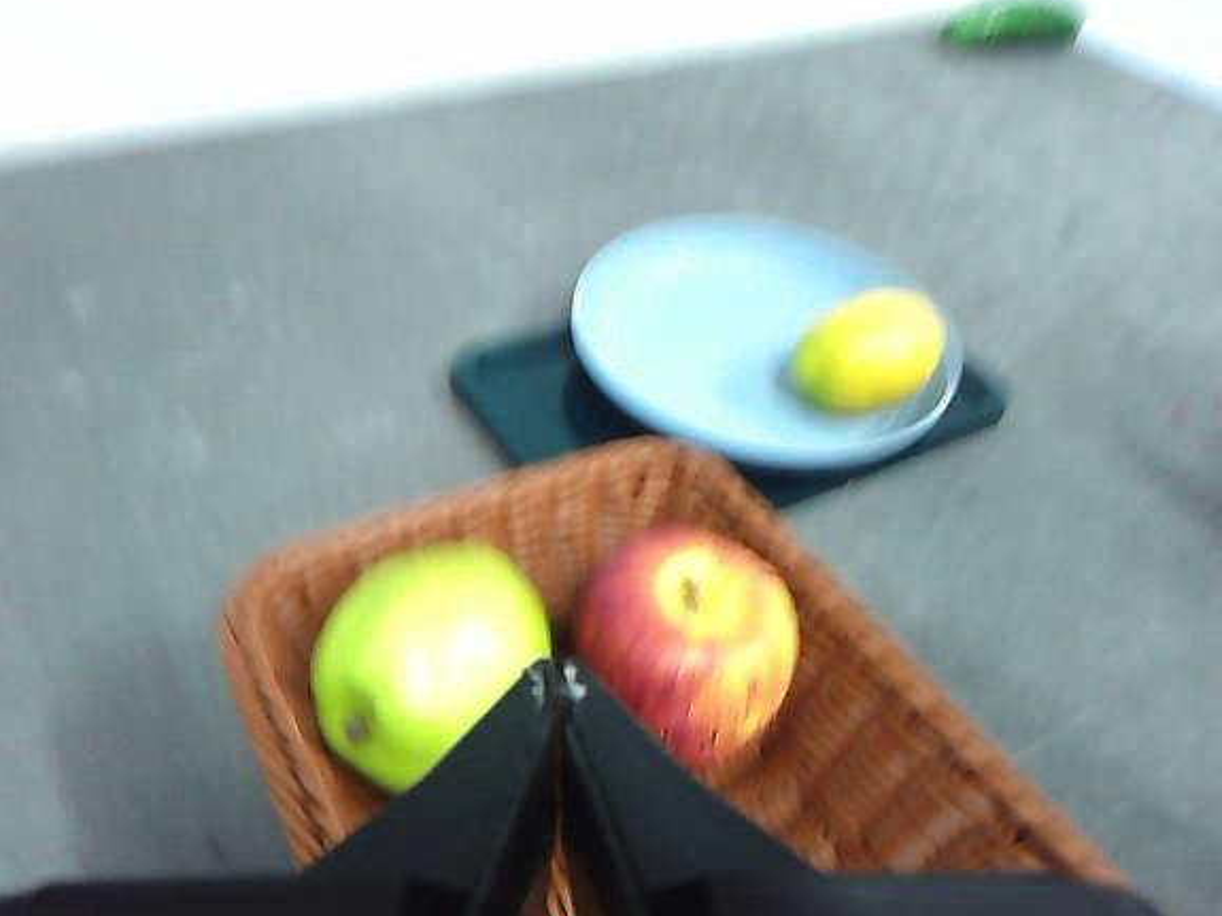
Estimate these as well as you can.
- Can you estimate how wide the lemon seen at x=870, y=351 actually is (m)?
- 0.076 meters wide.
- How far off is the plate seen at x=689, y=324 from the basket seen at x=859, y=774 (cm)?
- Around 30.8 centimeters.
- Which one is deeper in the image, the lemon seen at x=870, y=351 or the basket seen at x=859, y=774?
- The lemon is the more distant one.
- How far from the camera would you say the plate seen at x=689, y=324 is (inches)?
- Close to 21.9 inches.
